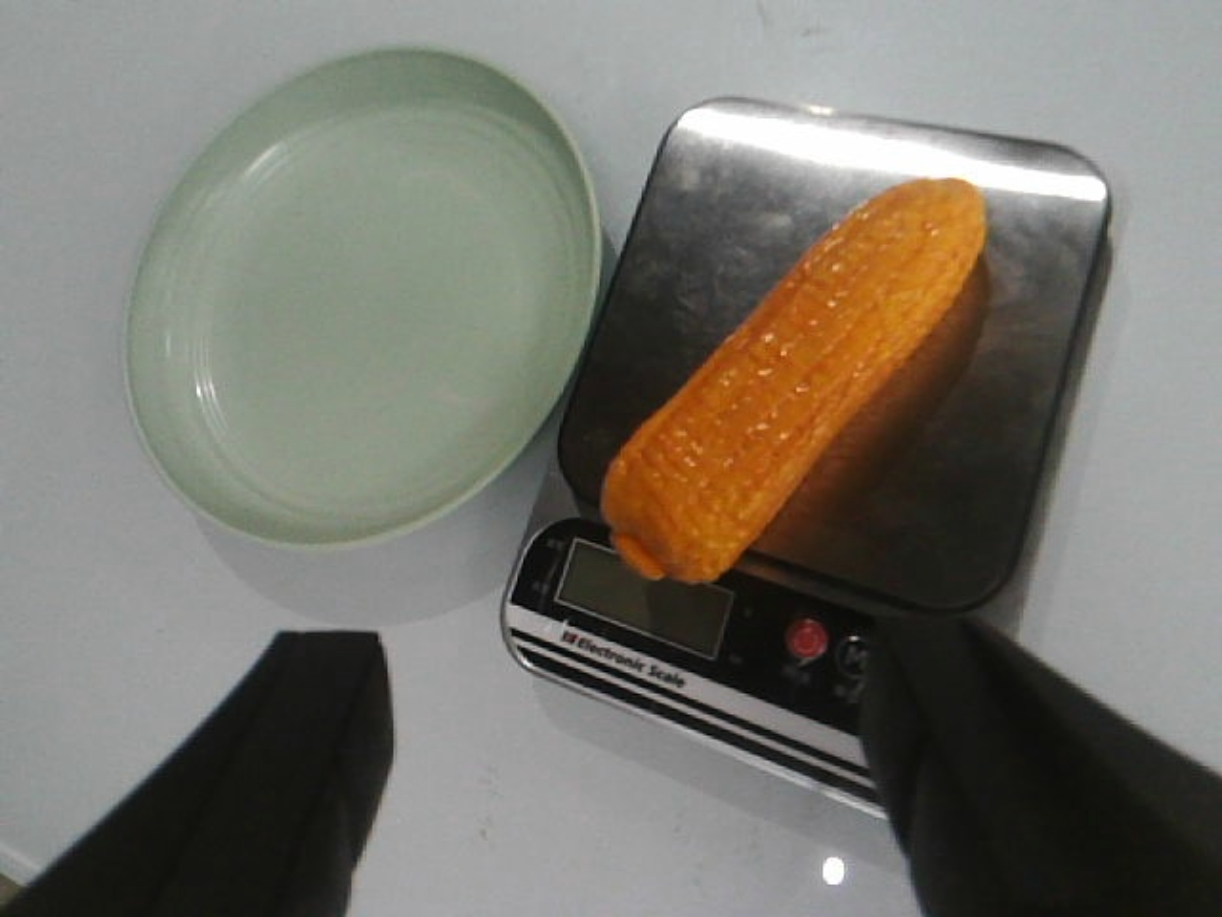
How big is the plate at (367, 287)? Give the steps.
Actual size: about 19.1 cm
Edges: (246, 532), (480, 63)
Apparent size = sqrt((480 - 246)^2 + (532 - 63)^2) = 524 px
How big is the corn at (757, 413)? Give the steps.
Actual size: about 13.4 cm
Edges: (628, 563), (959, 180)
Apparent size = sqrt((959 - 628)^2 + (563 - 180)^2) = 506 px
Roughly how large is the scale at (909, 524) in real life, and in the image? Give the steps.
Actual size: about 19.3 cm
Edges: (716, 744), (918, 125)
Apparent size = sqrt((918 - 716)^2 + (744 - 125)^2) = 651 px
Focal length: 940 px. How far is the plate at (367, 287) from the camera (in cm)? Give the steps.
Depth = focal length * actual size / apparent size = 940 * 19.1 / 524 = 34.3 cm
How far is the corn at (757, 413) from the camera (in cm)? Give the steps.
Depth = focal length * actual size / apparent size = 940 * 13.4 / 506 = 24.9 cm
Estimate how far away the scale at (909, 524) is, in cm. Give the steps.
Depth = focal length * actual size / apparent size = 940 * 19.3 / 651 = 27.9 cm
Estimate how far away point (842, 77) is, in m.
0.335
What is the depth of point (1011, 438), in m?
0.254
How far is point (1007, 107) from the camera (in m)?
0.315
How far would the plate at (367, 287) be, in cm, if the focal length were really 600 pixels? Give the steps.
Depth = focal length * actual size / apparent size = 600 * 19.1 / 524 = 21.9 cm
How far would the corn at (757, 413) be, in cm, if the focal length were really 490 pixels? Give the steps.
Depth = focal length * actual size / apparent size = 490 * 13.4 / 506 = 13.0 cm
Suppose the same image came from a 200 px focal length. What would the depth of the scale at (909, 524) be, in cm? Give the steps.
Depth = focal length * actual size / apparent size = 200 * 19.3 / 651 = 5.9 cm
